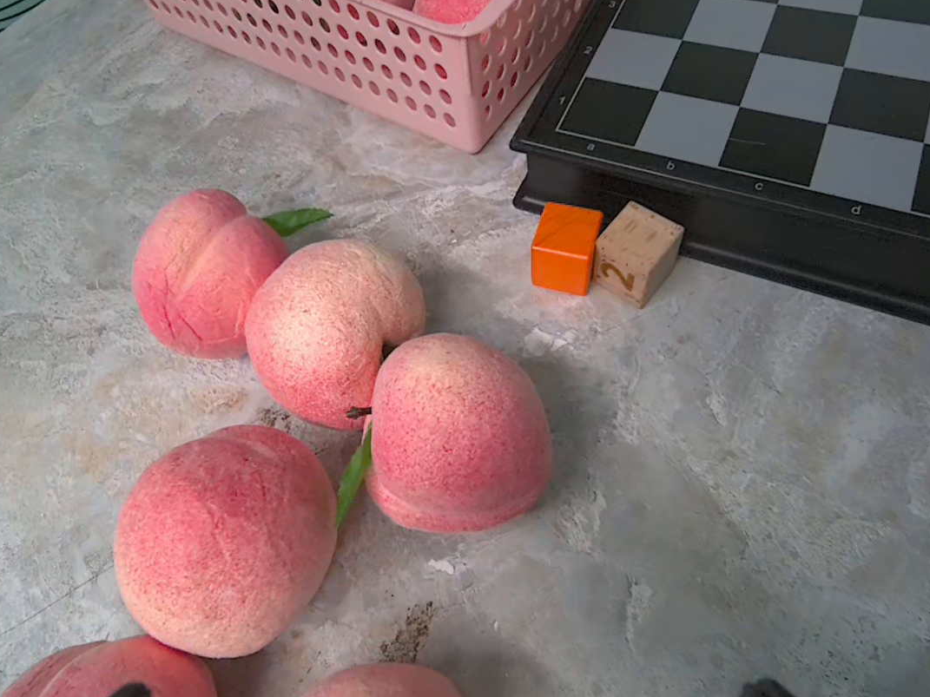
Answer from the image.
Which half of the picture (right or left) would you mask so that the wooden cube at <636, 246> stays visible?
left
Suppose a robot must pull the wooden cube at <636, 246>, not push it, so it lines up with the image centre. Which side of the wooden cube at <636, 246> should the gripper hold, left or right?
left
